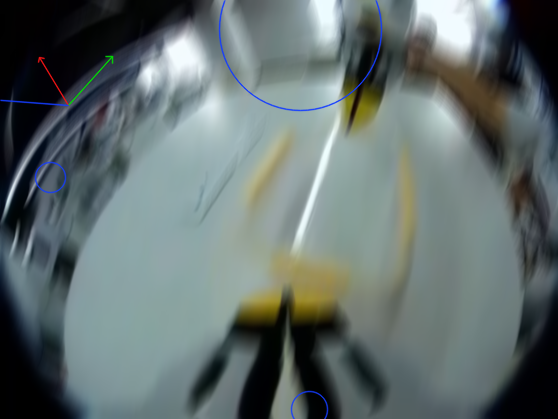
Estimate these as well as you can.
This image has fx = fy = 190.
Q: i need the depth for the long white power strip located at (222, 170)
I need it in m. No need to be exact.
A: 0.34 m
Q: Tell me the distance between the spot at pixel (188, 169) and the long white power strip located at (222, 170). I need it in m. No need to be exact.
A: 0.12 m
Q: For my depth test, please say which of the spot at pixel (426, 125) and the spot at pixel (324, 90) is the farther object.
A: The spot at pixel (324, 90)
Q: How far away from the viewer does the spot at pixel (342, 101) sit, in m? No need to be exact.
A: 0.18 m
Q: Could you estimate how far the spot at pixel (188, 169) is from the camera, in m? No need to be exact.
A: 0.39 m
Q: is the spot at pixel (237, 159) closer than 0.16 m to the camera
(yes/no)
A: No
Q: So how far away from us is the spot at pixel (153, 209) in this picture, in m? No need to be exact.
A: 0.34 m
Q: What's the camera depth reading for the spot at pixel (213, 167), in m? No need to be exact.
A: 0.36 m
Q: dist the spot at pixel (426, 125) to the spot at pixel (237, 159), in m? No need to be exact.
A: 0.43 m
